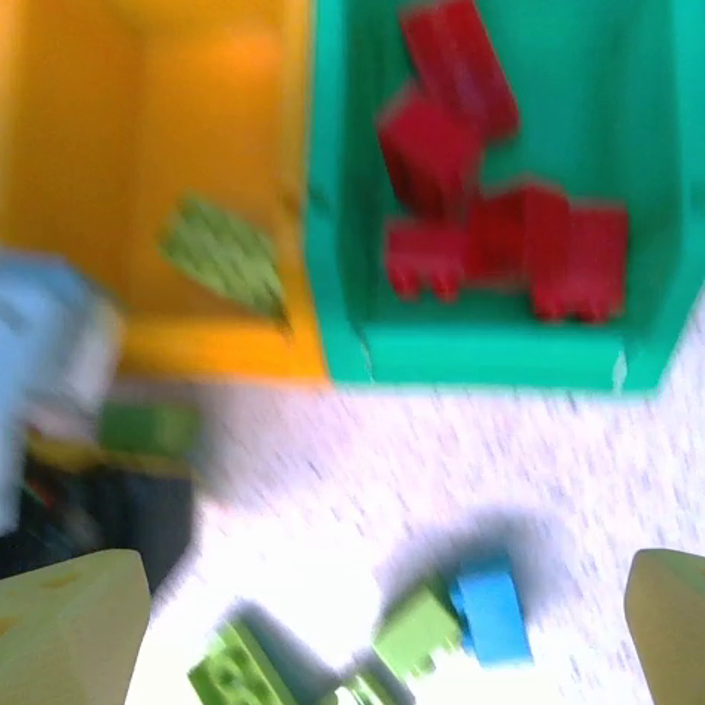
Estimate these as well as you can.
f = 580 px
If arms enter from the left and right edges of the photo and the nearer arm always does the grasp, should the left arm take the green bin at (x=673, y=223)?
no
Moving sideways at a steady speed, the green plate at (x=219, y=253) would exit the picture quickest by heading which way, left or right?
left
